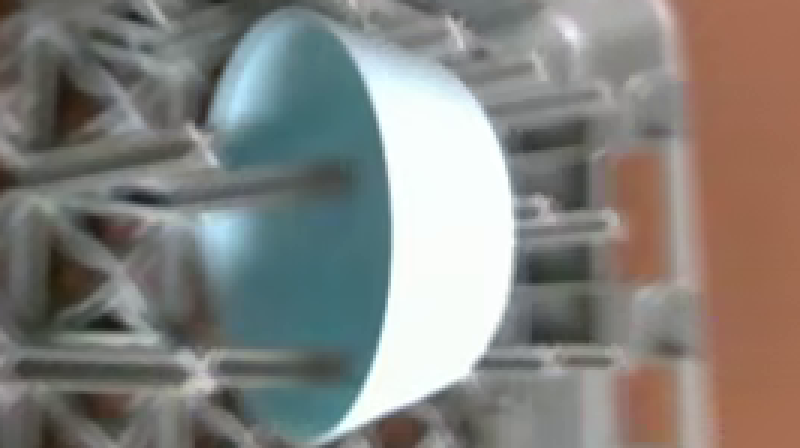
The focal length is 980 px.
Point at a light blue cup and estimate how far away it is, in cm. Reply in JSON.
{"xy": [371, 284], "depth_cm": 24.4}
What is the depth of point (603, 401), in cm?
43.6
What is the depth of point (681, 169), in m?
0.431
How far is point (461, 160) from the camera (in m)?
0.254
